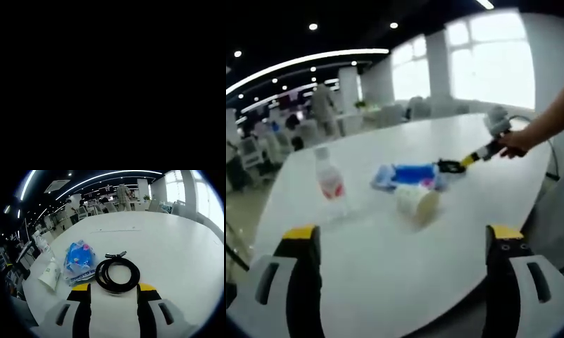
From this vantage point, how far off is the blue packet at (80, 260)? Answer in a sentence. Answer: From where the picture was taken, the blue packet at (80, 260) is about 19.7 cm away.
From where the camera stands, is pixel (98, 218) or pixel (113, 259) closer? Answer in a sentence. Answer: Of pixel (98, 218) and pixel (113, 259), the lower depth value goes to pixel (113, 259).
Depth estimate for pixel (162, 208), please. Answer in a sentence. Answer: Pixel (162, 208) has a depth from the camera of 182.8 cm.
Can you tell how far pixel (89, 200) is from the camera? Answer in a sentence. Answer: Looking through the camera, pixel (89, 200) is about 272.5 cm away.
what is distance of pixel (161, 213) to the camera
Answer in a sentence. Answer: The image puts pixel (161, 213) at a depth of 68.4 cm.
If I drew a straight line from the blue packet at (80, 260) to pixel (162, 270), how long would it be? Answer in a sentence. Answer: A straight line from the blue packet at (80, 260) to pixel (162, 270) would be 23.7 cm long.
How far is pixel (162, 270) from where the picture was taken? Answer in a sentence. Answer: As far as I can tell, pixel (162, 270) is 16.8 cm from the camera.
